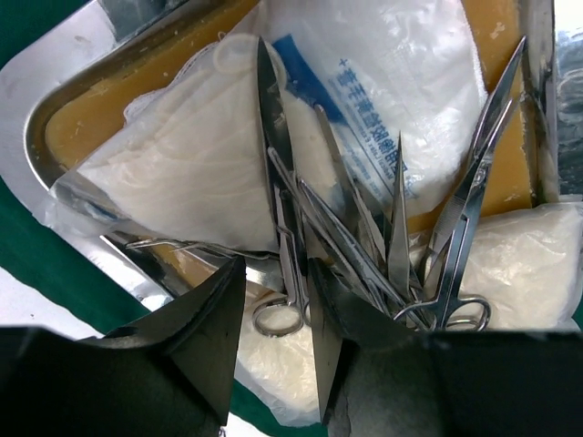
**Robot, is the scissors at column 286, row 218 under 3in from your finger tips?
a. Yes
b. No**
a.

